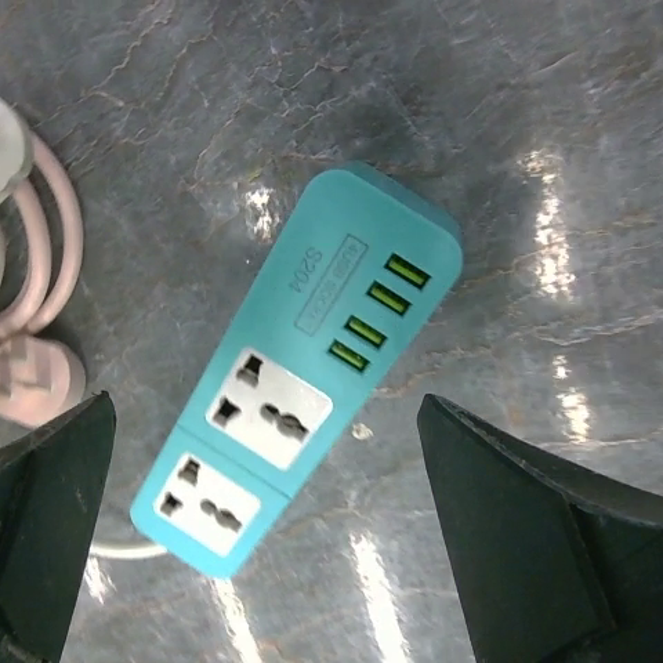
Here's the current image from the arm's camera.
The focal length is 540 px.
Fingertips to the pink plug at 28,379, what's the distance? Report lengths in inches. About 4.5 in
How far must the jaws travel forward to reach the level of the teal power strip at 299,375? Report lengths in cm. About 1.9 cm
